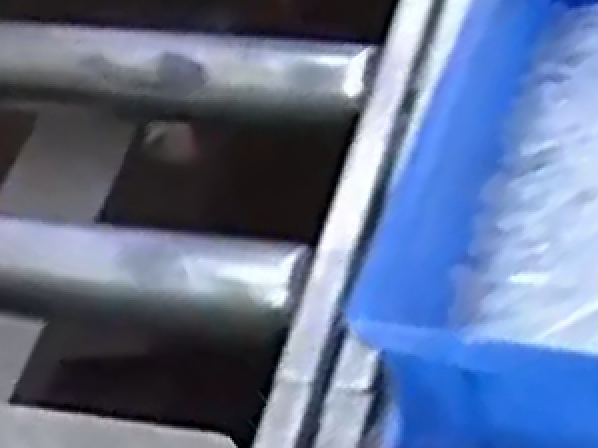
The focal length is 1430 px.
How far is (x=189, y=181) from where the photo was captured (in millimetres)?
1098

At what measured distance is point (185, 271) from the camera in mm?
664

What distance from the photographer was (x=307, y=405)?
0.577m

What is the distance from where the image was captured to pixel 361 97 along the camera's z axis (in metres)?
0.741

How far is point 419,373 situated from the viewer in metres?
0.476

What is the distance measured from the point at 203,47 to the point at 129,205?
38.3 centimetres

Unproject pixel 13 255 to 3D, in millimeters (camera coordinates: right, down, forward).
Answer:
(-138, 15, 694)

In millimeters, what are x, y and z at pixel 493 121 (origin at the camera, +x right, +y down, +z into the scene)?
(84, -45, 618)

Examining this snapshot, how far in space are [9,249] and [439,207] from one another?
234mm

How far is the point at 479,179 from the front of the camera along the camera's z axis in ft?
1.941

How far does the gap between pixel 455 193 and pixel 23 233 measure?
22.9cm

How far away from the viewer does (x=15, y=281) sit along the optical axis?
69.7 centimetres

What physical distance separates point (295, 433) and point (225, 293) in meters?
0.109

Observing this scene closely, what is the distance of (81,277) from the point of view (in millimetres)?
679

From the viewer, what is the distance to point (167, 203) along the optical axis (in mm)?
1119

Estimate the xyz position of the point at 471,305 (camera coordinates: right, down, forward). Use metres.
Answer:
(0.066, 0.031, 0.548)
